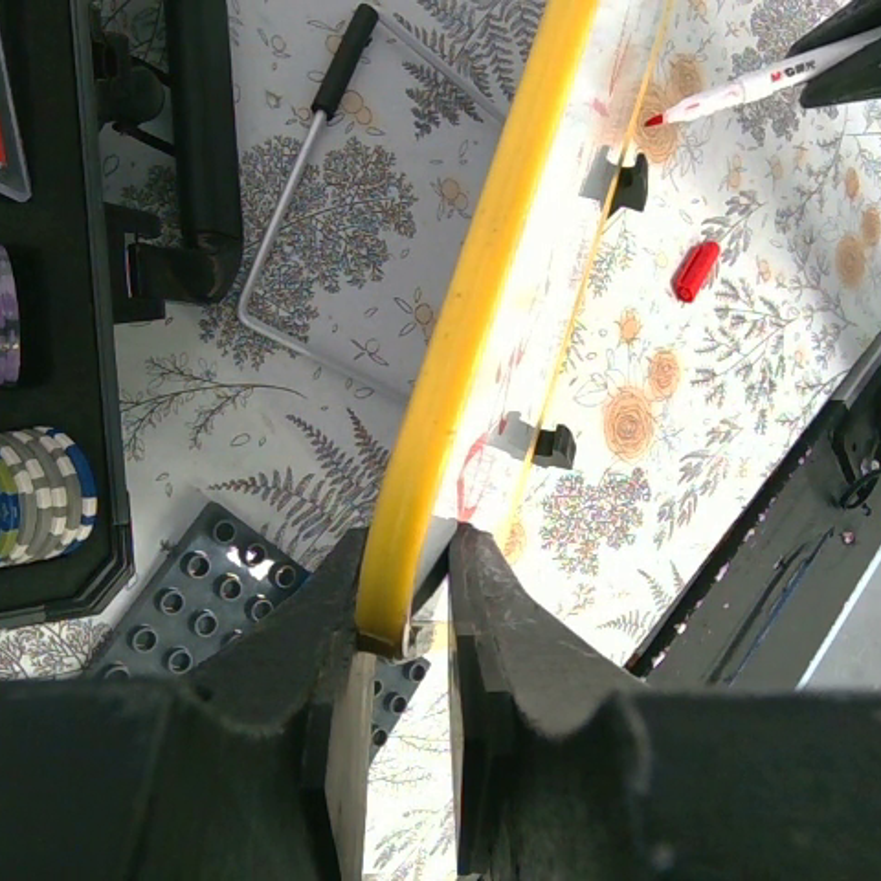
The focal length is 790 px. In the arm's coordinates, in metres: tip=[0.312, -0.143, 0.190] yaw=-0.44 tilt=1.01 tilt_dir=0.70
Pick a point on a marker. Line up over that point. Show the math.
Marker: pixel (814, 63)
Where the gripper would land: (166, 502)
Error right in the image ~ 0.185 m
Error up in the image ~ 0.157 m
Image right, in the arm's axes = (cos(yaw), sin(yaw)) = (cos(-0.44), sin(-0.44)) = (0.905, -0.426)
Image up, in the arm's axes = (-sin(yaw), cos(yaw)) = (0.426, 0.905)
Move = error right * image right + error up * image up = 0.185 * (0.905, -0.426) + 0.157 * (0.426, 0.905) = (0.234, 0.063) m
New position = tip + move = (0.312, -0.143) + (0.234, 0.063) = (0.546, -0.080) m
Distance to move = sqrt(0.234**2 + 0.063**2) = 0.242 m
Lined up before moving (within 0.02 m)? 0.242 >= 0.02, so no
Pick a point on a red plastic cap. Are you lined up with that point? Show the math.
Red plastic cap: pixel (700, 261)
Where the gripper would land: (166, 502)
Error right in the image ~ 0.305 m
Error up in the image ~ 0.132 m
Image right, in the arm's axes = (cos(yaw), sin(yaw)) = (cos(-0.44), sin(-0.44)) = (0.905, -0.426)
Image up, in the arm's axes = (-sin(yaw), cos(yaw)) = (0.426, 0.905)
Move = error right * image right + error up * image up = 0.305 * (0.905, -0.426) + 0.132 * (0.426, 0.905) = (0.332, -0.010) m
New position = tip + move = (0.312, -0.143) + (0.332, -0.010) = (0.644, -0.153) m
Distance to move = sqrt(0.332**2 + (-0.010)**2) = 0.332 m
Lined up (within 0.02 m)? 0.332 >= 0.02, so no
